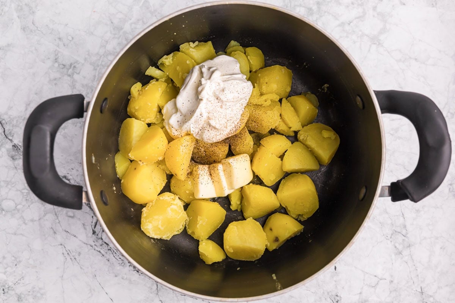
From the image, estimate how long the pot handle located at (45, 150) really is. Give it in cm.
about 8.3 centimeters
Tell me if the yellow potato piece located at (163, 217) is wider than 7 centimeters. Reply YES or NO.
NO
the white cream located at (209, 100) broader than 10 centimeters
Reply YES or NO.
NO
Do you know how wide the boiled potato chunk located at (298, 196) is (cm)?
about 4.5 centimeters
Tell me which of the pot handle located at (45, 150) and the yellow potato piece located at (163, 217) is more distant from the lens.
the yellow potato piece
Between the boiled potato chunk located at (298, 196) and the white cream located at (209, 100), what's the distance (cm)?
about 12.8 centimeters
